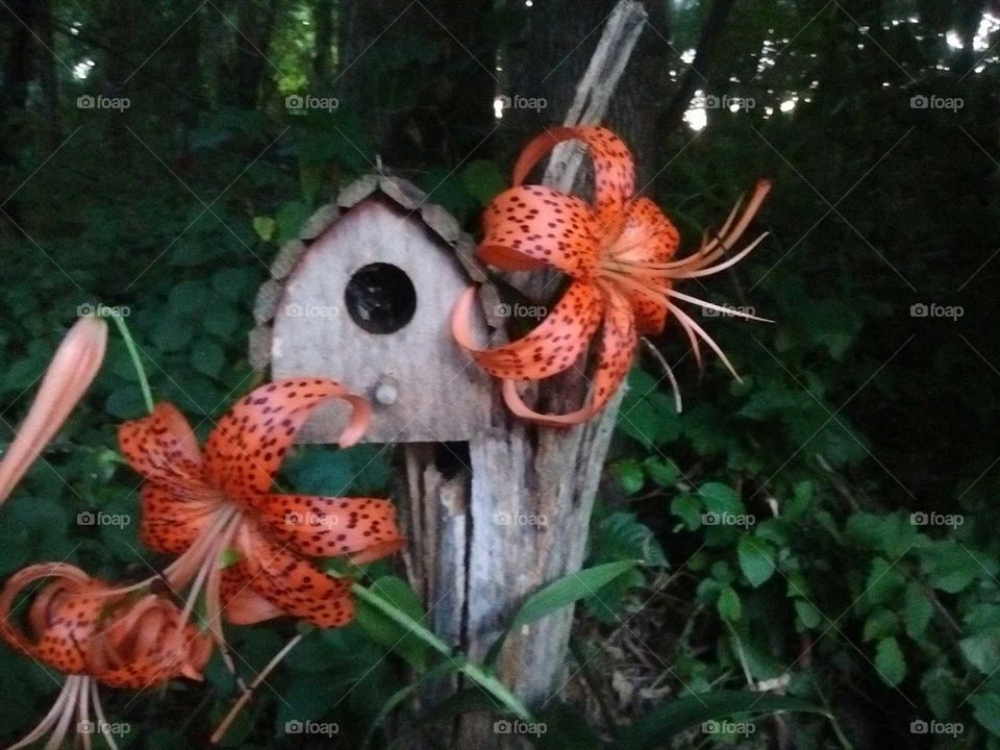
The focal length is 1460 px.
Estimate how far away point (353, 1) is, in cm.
124.7
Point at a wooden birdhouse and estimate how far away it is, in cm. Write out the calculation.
Pixel: (376, 315)
Edges: (341, 192), (420, 442)
Apparent size = √((420 - 341)² + (442 - 192)²) = 262 px
True size ≈ 16.4 cm
Depth = focal length · true size / apparent size = 1460 · 16.4 / 262 = 91.4 cm
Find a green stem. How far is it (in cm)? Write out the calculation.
Pixel: (365, 593)
Edges: (115, 321), (530, 721)
Apparent size = √((530 - 115)² + (721 - 321)²) = 576 px
True size ≈ 37.7 cm
Depth = focal length · true size / apparent size = 1460 · 37.7 / 576 = 95.6 cm
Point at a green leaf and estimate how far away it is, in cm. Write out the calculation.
Pixel: (569, 591)
Edges: (510, 623), (636, 560)
Apparent size = √((636 - 510)² + (623 - 560)²) = 141 px
True size ≈ 9.4 cm
Depth = focal length · true size / apparent size = 1460 · 9.4 / 141 = 97.3 cm
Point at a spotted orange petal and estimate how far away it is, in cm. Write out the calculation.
Pixel: (272, 430)
Edges: (209, 470), (345, 389)
Apparent size = √((345 - 209)² + (470 - 389)²) = 158 px
True size ≈ 8.7 cm
Depth = focal length · true size / apparent size = 1460 · 8.7 / 158 = 80.4 cm
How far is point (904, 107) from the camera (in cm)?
127.7
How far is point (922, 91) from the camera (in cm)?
126.7
